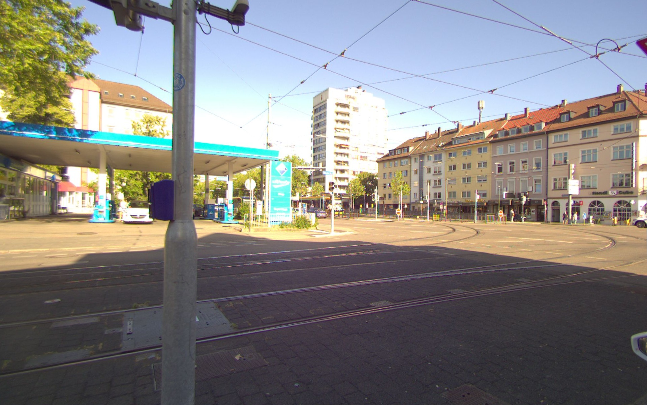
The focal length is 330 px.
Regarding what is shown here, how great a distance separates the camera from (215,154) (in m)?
23.5

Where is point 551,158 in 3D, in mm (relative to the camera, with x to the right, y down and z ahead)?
(36926, -7290, 54406)

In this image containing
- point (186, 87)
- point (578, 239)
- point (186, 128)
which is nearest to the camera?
point (186, 87)

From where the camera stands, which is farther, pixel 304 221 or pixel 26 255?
pixel 304 221

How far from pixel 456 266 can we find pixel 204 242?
9172 mm

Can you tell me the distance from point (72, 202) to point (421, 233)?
160 ft

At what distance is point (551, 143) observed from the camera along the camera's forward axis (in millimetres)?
54168

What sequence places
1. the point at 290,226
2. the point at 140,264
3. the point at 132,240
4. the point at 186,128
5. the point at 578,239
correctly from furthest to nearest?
the point at 290,226, the point at 578,239, the point at 132,240, the point at 140,264, the point at 186,128

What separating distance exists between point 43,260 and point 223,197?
19.5 m

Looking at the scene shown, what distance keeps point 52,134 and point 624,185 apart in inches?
2472

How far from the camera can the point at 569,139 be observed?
51.9 meters

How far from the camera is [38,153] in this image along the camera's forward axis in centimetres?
2481

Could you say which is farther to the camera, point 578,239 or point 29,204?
point 29,204

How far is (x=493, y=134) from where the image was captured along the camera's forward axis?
6318 cm

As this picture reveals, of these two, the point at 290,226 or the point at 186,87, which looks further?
the point at 290,226

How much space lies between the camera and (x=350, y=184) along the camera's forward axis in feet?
243

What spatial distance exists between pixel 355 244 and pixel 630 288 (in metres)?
7.39

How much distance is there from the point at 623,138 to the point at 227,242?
57.2 m

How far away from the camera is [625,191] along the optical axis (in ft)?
151

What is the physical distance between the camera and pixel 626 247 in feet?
39.6

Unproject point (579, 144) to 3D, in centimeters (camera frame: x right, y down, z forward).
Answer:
(3873, -892, 5080)

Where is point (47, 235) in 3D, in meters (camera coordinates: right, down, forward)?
(-11.44, 1.19, 13.64)

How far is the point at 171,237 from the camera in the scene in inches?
559
